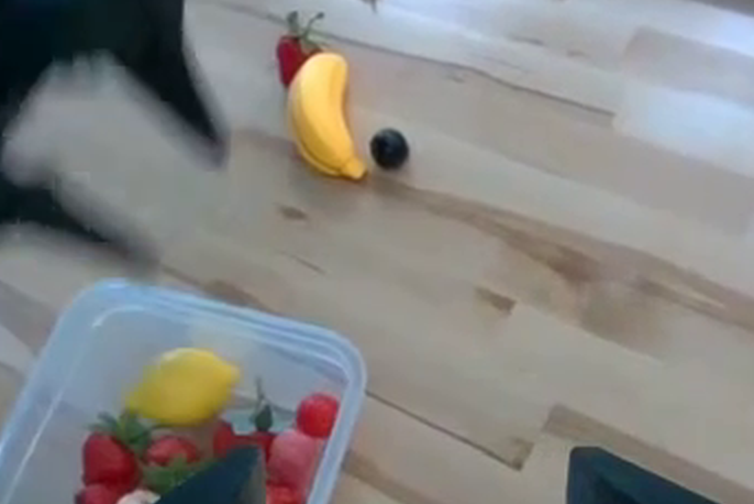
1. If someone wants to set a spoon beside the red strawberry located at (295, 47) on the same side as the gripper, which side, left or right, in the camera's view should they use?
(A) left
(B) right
(B)
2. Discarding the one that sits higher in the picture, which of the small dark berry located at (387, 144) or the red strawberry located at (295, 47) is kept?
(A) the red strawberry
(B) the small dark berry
(B)
